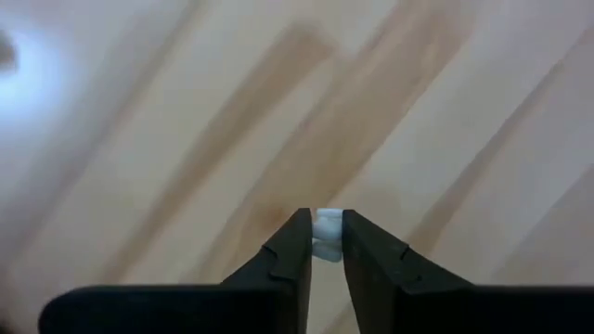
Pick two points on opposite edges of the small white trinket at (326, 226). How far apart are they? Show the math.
Physical span ≈ 1.9 cm
Edges: (326, 259), (327, 208)
Span in the image = √((327 - 326)² + (259 - 208)²) = 51 px
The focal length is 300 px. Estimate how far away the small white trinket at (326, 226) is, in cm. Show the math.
Depth = focal length · physical span / span in the image = 300 · 1.9 / 51 = 11.2 cm
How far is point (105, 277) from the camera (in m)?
0.20
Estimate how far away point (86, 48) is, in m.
0.19
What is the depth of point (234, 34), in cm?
18.1
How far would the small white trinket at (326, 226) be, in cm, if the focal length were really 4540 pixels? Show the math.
Depth = focal length · physical span / span in the image = 4540 · 1.9 / 51 = 169.1 cm
